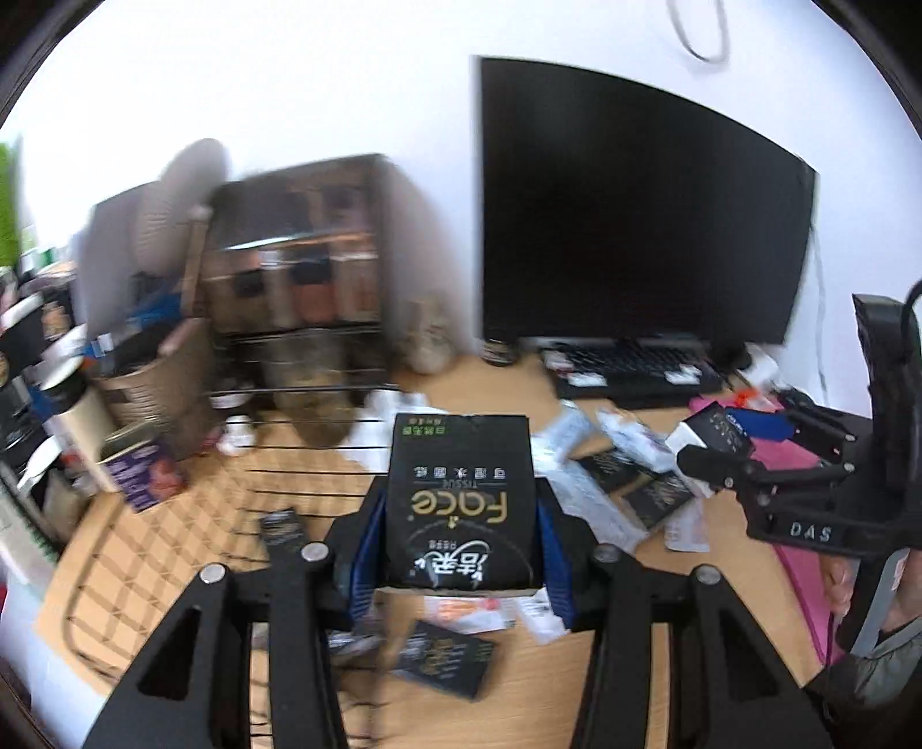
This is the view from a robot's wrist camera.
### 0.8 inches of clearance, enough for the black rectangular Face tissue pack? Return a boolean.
False

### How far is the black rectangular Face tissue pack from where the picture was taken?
About 4.0 inches

